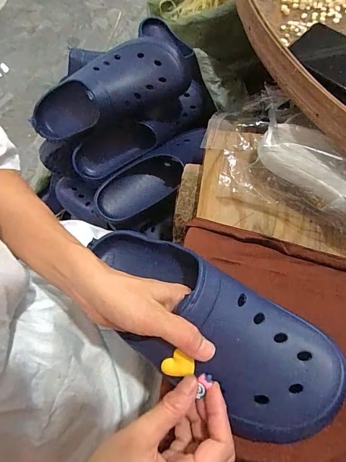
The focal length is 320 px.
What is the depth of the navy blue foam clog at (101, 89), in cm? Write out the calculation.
Edges: (31, 122), (186, 62)
True size ≈ 29.3 cm
Size in pixels = √((186 − 31)² + (122 − 62)²) = 166 px
Distance = focal length × true size / size in pixels = 320 × 29.3 / 166 = 56.5 cm
